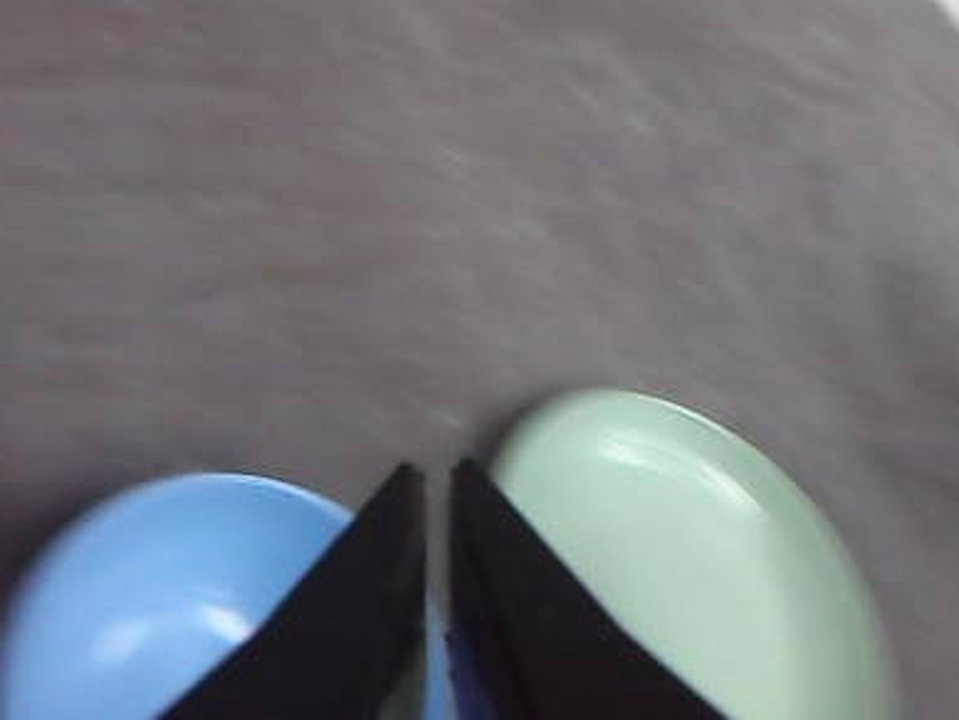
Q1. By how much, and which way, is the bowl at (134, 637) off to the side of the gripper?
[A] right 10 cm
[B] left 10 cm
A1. B

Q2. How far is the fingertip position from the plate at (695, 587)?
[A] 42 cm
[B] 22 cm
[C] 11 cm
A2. A

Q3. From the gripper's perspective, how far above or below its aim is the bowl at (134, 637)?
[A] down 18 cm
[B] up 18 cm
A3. A

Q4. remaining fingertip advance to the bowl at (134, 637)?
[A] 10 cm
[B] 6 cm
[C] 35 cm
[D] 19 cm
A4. D

